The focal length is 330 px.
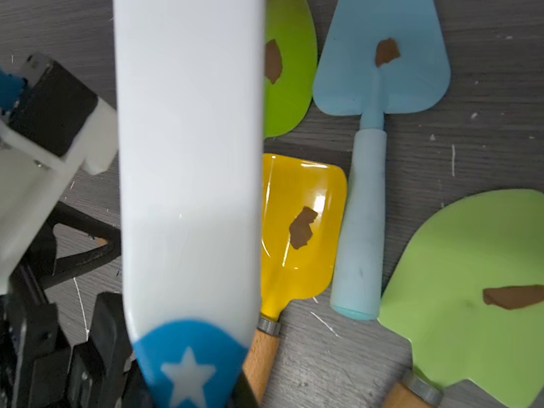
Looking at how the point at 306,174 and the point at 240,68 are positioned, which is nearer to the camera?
the point at 240,68

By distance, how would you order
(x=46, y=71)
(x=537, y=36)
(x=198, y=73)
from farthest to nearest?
(x=537, y=36)
(x=46, y=71)
(x=198, y=73)

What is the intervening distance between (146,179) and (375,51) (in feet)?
0.654

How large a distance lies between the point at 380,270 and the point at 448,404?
0.075 m

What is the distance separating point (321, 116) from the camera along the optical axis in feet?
0.789

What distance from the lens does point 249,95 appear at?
63 mm

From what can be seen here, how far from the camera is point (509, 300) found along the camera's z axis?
0.660 ft

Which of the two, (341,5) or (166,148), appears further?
(341,5)

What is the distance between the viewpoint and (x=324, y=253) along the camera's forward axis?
0.225 m

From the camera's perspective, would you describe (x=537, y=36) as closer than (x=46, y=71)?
No

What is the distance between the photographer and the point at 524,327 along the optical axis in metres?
0.199

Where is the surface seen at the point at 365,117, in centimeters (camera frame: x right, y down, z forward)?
(5.4, -5.1, 22.3)

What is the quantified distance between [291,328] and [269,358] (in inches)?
1.00

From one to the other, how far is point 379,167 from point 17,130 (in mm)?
187

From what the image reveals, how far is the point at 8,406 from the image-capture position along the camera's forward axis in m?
0.128

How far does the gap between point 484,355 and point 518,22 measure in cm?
16.3

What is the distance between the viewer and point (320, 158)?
24.0 cm

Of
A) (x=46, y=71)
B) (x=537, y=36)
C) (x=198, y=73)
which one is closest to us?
(x=198, y=73)

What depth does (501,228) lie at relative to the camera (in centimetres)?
20.4

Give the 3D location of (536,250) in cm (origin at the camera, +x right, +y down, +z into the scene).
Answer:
(12.4, 2.0, 19.9)

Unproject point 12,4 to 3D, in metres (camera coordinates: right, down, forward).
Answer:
(-0.351, -0.256, 0.377)

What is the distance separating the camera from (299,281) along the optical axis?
0.767 feet

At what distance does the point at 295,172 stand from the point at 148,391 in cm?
17.6
